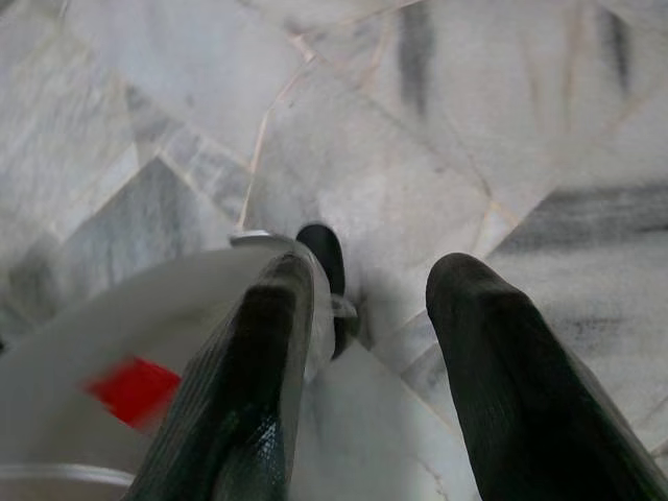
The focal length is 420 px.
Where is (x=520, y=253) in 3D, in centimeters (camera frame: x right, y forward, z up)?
(27.0, 60.7, -0.8)

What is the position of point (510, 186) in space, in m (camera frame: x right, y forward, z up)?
(0.256, 0.605, 0.088)

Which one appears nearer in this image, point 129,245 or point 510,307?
point 510,307

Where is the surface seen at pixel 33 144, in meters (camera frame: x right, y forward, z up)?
(-0.467, 0.654, 0.161)

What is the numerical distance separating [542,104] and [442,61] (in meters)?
0.16

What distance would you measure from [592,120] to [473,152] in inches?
6.81

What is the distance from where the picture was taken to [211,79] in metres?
0.63

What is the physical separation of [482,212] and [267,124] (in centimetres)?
34.1

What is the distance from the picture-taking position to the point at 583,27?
0.59 metres

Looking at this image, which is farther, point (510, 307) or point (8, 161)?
point (8, 161)

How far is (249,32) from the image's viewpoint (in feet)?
2.06

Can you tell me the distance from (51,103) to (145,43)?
6.91 inches

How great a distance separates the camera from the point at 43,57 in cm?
65.2

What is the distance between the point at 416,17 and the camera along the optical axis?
0.61 metres

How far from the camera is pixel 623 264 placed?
1.969 ft

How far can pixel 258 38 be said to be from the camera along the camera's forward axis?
0.63 meters

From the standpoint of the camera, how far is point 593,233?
1.971ft

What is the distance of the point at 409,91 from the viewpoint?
612 mm

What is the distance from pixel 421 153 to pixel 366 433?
417 millimetres

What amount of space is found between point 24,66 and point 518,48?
74.8cm
